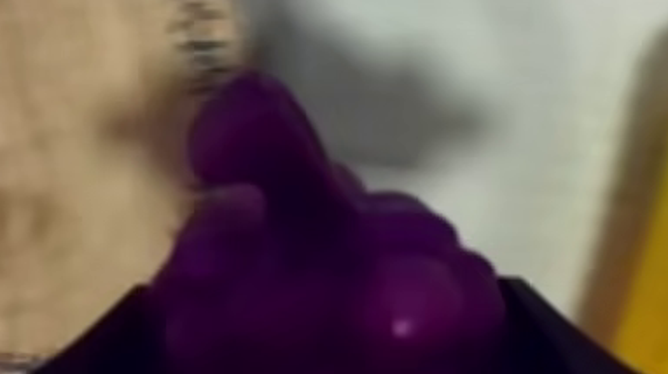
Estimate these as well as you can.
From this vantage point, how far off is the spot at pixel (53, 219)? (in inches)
I'd say 12.5 in.
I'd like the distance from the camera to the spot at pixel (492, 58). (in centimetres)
Around 29.8 cm.
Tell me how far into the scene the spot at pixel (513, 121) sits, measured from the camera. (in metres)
Estimated at 0.304 m.
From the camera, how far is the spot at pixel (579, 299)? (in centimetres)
It's 32.2 cm away.
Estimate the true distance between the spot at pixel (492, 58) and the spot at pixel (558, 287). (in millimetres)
117 mm or so.
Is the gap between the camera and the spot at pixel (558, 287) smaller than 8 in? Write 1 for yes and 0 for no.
0
